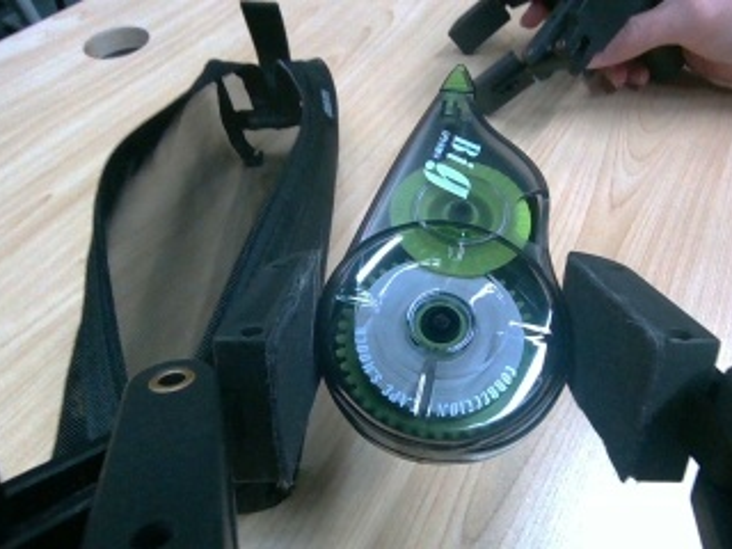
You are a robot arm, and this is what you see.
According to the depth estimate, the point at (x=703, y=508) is 0.07 m from the camera.
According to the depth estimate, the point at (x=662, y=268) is 0.23 m from the camera.
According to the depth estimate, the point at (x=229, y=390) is 0.07 m from the camera.
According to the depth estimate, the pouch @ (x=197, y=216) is 0.27 m from the camera.
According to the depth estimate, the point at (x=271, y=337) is 0.07 m from the camera.
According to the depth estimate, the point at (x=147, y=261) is 0.26 m from the camera.
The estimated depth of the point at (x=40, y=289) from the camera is 0.25 m.
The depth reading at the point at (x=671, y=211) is 0.26 m.
